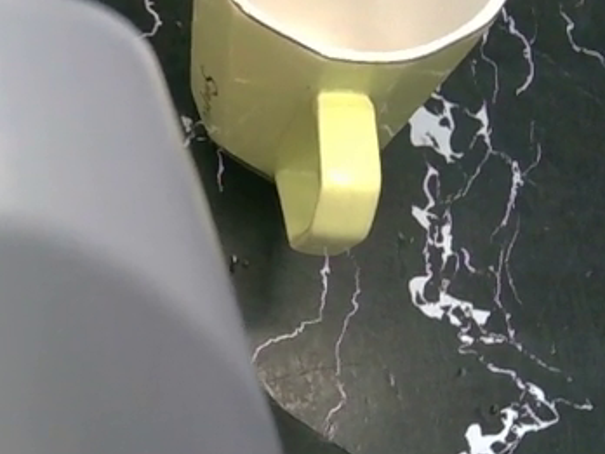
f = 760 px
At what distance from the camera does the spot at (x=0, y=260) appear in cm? 6 centimetres.
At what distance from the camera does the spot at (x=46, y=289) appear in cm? 6 centimetres.
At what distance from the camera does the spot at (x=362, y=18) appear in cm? 26 centimetres.
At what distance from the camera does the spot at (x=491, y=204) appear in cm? 31 centimetres.
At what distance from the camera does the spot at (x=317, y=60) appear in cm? 19 centimetres.
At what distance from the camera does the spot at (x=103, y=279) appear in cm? 6 centimetres.
